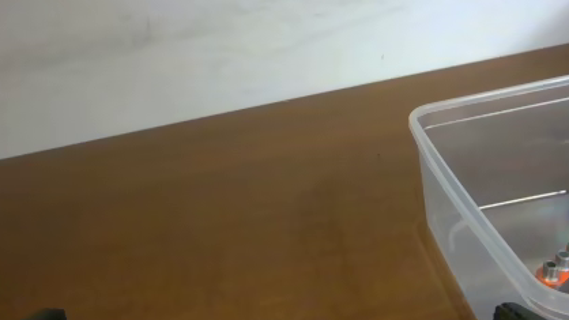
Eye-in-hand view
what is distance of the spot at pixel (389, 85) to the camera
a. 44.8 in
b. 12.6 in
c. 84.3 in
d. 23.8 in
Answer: d
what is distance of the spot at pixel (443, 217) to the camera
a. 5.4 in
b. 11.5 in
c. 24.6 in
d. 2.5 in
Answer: b
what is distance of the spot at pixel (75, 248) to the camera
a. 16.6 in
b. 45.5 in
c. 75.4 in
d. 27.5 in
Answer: a
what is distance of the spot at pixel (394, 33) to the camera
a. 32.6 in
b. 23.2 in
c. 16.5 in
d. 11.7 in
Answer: b
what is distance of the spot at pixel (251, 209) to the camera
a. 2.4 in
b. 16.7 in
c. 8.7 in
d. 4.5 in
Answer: b
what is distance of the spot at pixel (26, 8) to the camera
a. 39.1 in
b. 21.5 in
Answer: b
